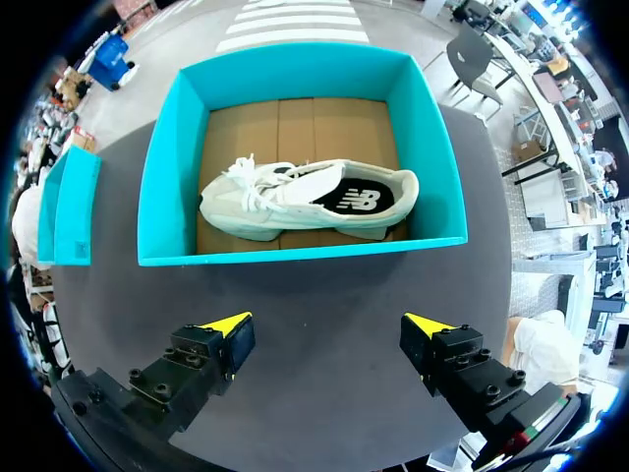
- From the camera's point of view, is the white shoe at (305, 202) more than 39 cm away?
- Nope
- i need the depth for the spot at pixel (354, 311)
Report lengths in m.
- 0.316 m
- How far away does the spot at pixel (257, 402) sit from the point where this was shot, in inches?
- 11.4 in
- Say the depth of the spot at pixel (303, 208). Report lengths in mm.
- 202 mm
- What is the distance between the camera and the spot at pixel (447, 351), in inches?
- 2.5 in
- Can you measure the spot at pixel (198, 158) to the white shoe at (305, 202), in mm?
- 241 mm
